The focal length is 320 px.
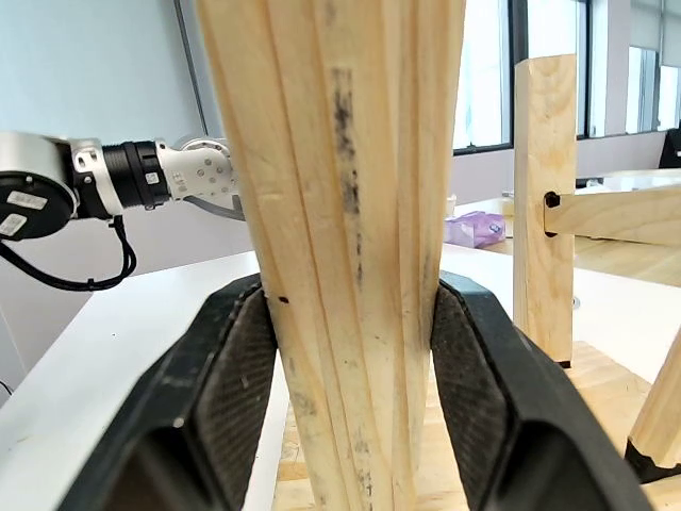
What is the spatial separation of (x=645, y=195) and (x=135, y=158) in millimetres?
370

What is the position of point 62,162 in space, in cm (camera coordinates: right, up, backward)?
(-23.0, 8.1, -25.9)

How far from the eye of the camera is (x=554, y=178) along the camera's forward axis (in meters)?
0.22

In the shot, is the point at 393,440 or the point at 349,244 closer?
the point at 349,244

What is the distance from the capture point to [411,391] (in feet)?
0.30

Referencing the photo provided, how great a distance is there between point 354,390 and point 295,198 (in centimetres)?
5.4

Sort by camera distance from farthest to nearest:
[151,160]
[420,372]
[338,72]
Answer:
[151,160] > [420,372] > [338,72]

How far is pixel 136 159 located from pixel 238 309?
0.951 ft

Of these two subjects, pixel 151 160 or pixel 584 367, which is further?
pixel 151 160

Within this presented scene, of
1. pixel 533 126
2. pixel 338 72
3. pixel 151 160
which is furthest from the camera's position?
pixel 151 160

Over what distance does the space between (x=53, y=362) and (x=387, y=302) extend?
0.53 m

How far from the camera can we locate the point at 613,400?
19.5 cm

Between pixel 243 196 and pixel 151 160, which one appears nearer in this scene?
pixel 243 196

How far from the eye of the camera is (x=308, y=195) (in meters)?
0.07

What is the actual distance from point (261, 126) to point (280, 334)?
49mm

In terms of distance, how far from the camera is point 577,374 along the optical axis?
0.22 m

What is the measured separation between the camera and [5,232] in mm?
242

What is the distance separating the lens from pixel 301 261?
7.1 centimetres

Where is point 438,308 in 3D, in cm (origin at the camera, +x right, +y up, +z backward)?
(2.3, -1.1, -8.3)

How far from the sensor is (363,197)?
6.5 centimetres

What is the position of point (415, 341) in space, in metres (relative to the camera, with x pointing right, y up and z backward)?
(0.018, -0.020, -0.084)

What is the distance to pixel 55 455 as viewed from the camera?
258 millimetres

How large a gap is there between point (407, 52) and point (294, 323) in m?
0.06
